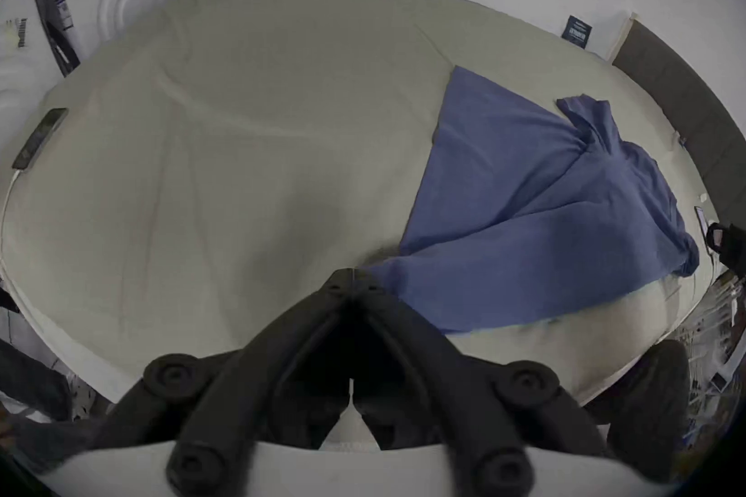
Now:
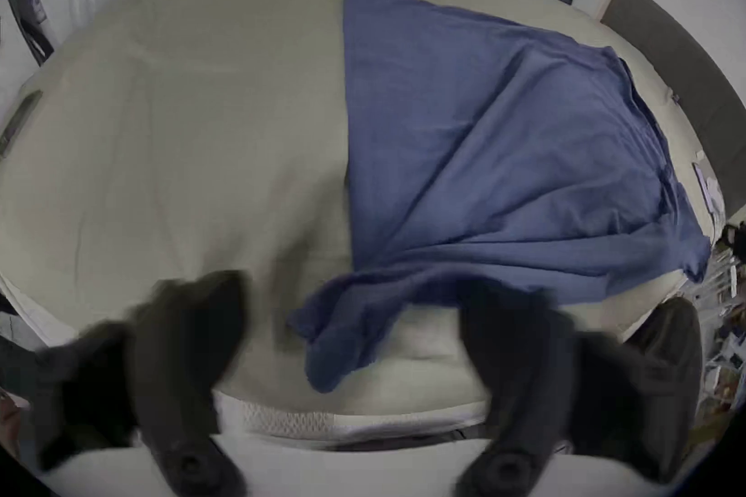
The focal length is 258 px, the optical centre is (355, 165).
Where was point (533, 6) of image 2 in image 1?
[552, 60]
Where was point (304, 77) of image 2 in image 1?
[345, 172]
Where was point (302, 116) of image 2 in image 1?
[345, 215]
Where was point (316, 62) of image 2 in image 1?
[355, 155]
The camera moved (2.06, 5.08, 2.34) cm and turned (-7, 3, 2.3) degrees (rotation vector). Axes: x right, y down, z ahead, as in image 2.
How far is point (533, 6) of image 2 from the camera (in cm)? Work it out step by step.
In image 1: (552, 60)
Lens distortion: too large to triangulate
Estimated depth ≈ 47.4 cm
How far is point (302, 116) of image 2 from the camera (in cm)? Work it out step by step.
In image 1: (345, 215)
Lens distortion: small
Without the rotation = (345, 215) rotated by (7, -3, -2.3) degrees = (333, 184)
Disparity in y = 184 - 116 = 68 px
Pixels from centre = 184 - 165 = 19 px
Depth = (focal length × move down - pixels from centre × move ahead) / disparity = (258 × 5.08 - 19 × 2.34) / 68 = (1310.64 - 44.46) / 68 = 1266.18 / 68 = 18.6 cm
